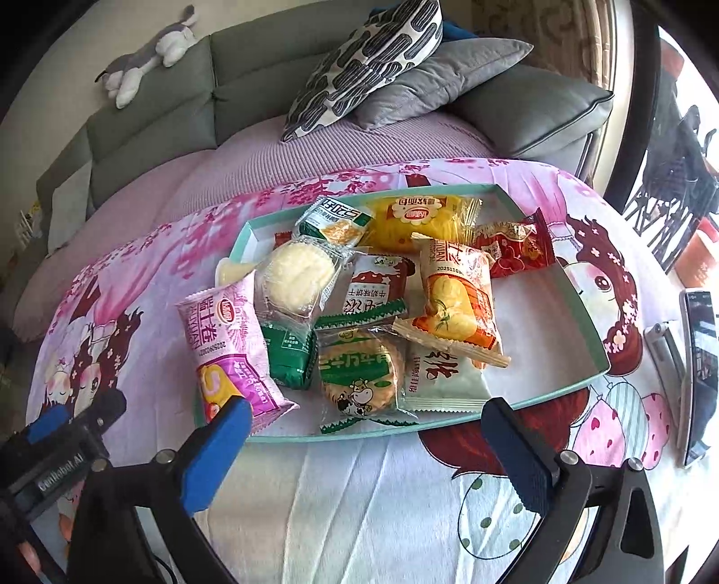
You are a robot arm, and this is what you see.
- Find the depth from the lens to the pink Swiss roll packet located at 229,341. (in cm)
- Around 14.2 cm.
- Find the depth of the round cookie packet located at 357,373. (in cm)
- Around 15.7 cm.
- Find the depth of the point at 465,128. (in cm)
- Around 41.1 cm.
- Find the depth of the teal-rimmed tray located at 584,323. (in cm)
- Around 15.8 cm.
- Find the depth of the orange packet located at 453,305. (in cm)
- Around 14.0 cm.
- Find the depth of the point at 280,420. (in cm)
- Around 17.4 cm.
